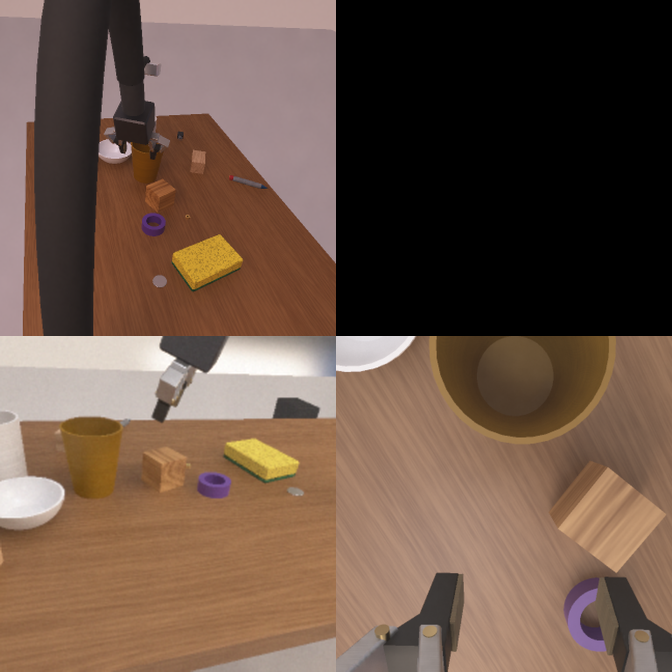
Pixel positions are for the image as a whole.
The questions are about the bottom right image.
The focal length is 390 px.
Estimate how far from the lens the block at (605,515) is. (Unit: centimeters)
23.5 cm
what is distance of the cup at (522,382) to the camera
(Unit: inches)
10.3 in
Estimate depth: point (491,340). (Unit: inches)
9.8 in
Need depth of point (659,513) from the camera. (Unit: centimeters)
23.5 cm
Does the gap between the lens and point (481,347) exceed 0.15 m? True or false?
True
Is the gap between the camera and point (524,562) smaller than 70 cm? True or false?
True
